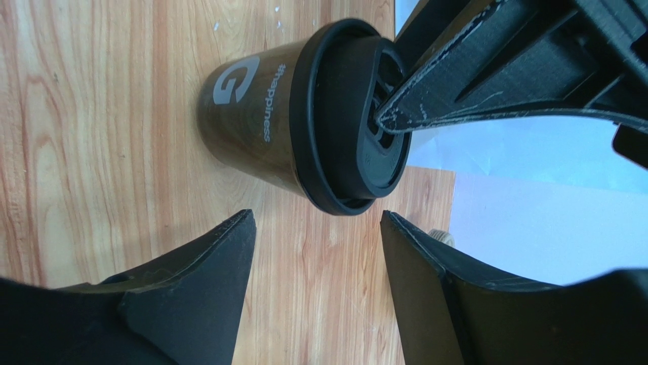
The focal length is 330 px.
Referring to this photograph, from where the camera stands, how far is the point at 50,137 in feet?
0.457

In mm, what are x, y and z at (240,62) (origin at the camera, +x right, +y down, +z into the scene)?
(-42, -63, 174)

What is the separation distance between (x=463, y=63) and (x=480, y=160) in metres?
0.244

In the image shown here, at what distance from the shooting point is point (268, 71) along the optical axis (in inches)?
5.89

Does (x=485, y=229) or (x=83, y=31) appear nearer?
(x=83, y=31)

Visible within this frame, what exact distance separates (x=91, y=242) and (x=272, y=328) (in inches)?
6.53

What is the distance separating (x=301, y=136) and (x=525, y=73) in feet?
0.311

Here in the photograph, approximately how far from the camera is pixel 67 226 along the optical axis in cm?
14.9

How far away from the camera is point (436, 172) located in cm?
54.6

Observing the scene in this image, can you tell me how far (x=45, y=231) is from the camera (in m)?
0.143

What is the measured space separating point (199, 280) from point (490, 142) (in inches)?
13.06

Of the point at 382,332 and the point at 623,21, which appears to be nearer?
the point at 623,21

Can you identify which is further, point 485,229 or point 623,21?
point 485,229

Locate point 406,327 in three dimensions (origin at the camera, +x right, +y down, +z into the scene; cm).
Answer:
(2.9, 4.9, 10.8)

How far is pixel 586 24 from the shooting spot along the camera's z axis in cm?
11.4

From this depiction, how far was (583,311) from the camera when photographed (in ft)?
0.129

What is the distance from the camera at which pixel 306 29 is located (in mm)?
253

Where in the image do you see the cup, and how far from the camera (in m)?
(251, 114), 0.153 m
